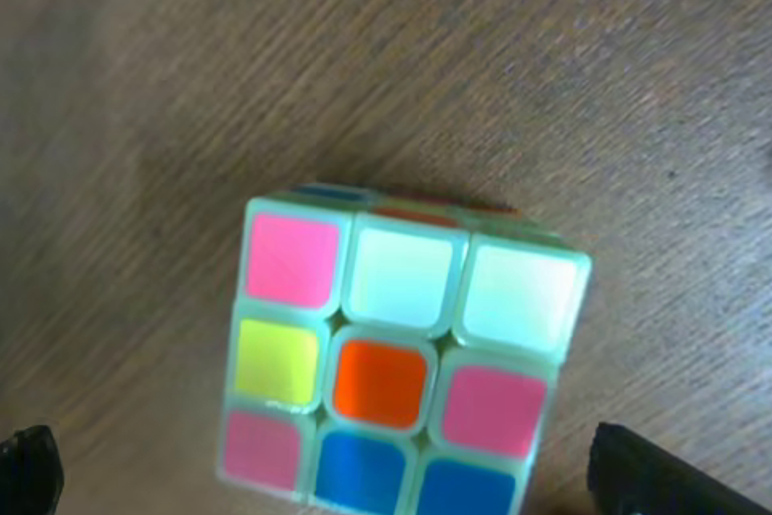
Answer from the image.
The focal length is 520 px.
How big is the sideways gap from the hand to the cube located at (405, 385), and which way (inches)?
Right: 0.6 inches
